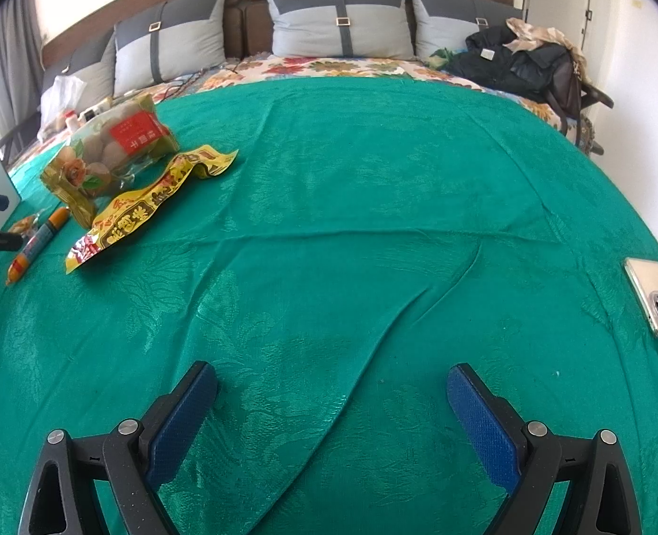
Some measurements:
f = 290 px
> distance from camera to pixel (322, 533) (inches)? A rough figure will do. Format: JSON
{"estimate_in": 3}
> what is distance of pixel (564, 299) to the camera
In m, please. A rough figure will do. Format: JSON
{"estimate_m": 0.13}
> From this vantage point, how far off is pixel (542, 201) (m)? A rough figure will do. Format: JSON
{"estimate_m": 0.19}
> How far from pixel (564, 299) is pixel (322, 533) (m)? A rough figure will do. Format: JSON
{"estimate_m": 0.17}
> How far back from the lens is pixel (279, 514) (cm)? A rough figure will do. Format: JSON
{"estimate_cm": 8}
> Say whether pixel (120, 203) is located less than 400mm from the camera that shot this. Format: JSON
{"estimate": true}
